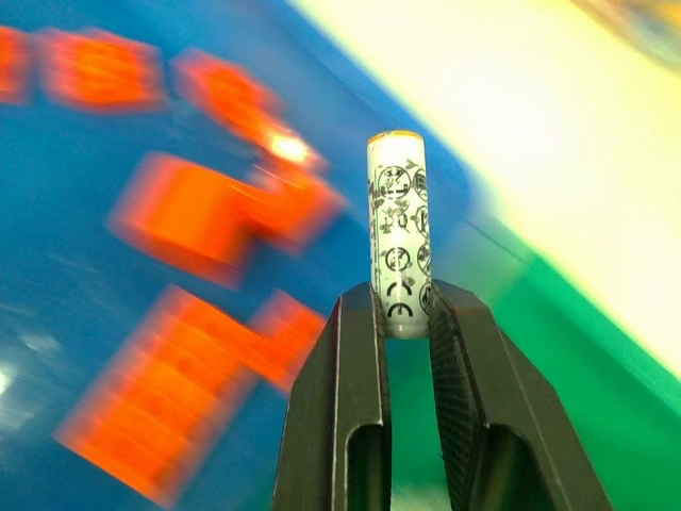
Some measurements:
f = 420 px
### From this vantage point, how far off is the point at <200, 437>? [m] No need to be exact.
0.13 metres

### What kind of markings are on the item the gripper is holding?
It has black printed symbols, including several circled marks and a CE mark, and the print looks worn.

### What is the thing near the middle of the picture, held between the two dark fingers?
It looks like a small white cylindrical battery.

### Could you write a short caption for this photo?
A gripper holds up a small printed white cylinder above a blurred scene of orange blocks on blue, with green and cream areas beside them.

